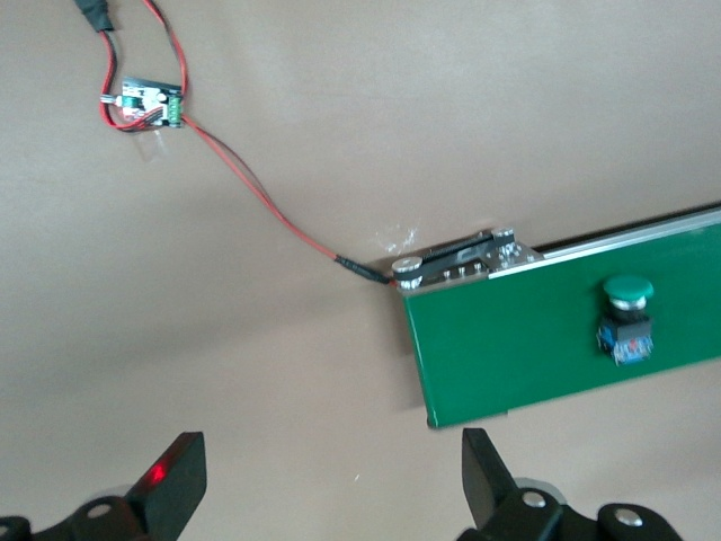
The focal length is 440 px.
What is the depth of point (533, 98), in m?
0.410
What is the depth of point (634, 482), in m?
0.583
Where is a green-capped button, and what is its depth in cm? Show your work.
Pixel: (626, 287)
Edge pixels: (604, 288), (652, 288)
Size in the image = 652 − 604 = 48 px
Actual size ≈ 4.2 cm
Depth = focal length × actual size ÷ size in the image = 440 × 4.2 ÷ 48 = 38.5 cm
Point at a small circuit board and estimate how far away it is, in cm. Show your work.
Pixel: (143, 96)
Edge pixels: (119, 96), (182, 108)
Size in the image = √((182 − 119)² + (108 − 96)²) = 64 px
Actual size ≈ 5.3 cm
Depth = focal length × actual size ÷ size in the image = 440 × 5.3 ÷ 64 = 36.4 cm
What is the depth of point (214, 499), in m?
0.532
